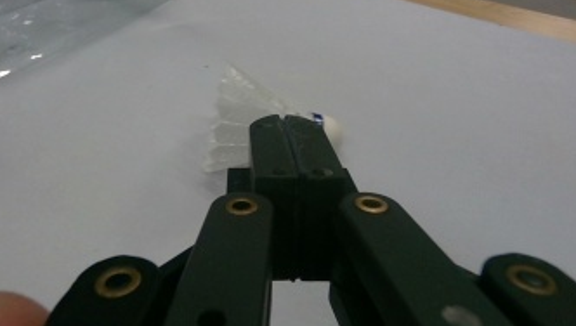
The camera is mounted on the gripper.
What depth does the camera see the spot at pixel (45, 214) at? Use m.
0.196
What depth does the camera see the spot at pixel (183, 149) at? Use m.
0.235
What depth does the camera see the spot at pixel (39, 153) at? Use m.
0.225
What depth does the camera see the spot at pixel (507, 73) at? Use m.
0.310
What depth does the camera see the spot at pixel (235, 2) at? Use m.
0.374
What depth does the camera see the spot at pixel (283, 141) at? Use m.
0.103
